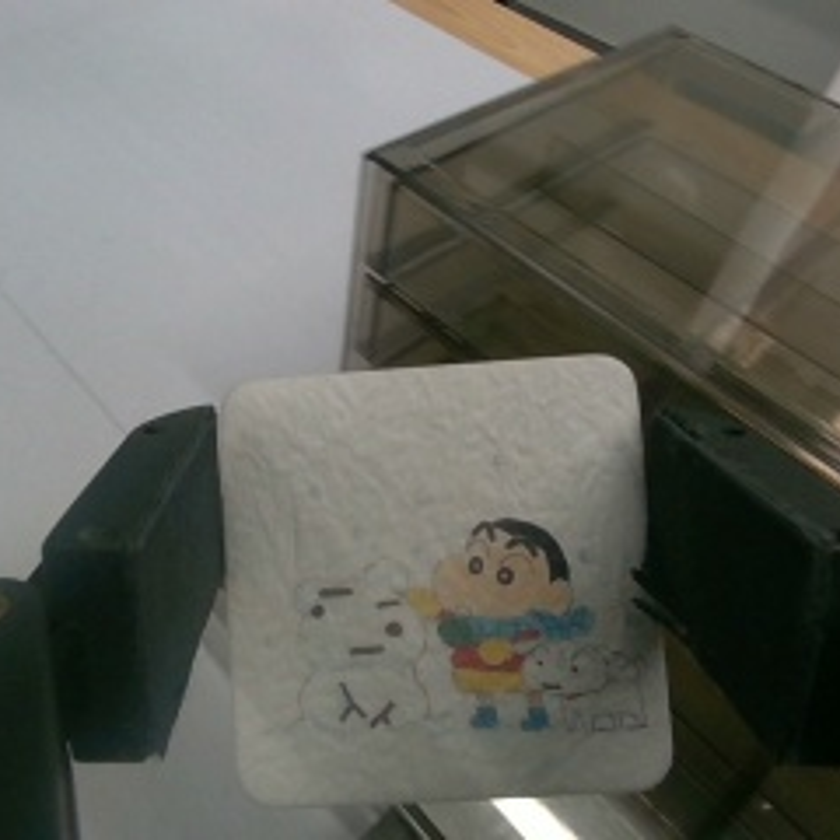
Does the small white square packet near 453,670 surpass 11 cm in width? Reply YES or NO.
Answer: NO
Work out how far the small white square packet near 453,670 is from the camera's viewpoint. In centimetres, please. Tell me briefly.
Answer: Roughly 8 cm.
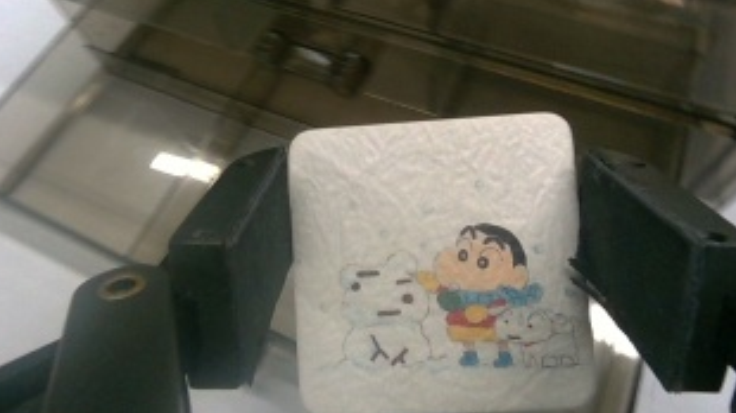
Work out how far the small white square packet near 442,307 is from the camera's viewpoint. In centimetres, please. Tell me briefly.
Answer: Roughly 8 cm.
